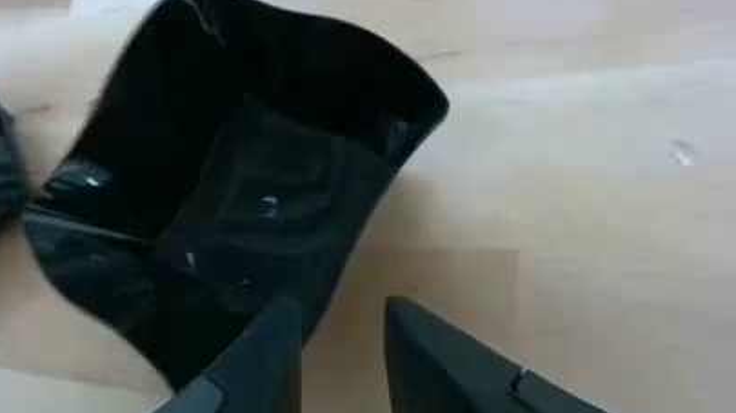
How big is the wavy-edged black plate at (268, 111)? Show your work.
Physical size ≈ 8.8 cm
Edges: (127, 337), (323, 18)
Size in the image = √((323 - 127)² + (337 - 18)²) = 374 px
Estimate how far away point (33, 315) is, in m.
0.195
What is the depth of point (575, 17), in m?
0.143
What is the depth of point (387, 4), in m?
0.167
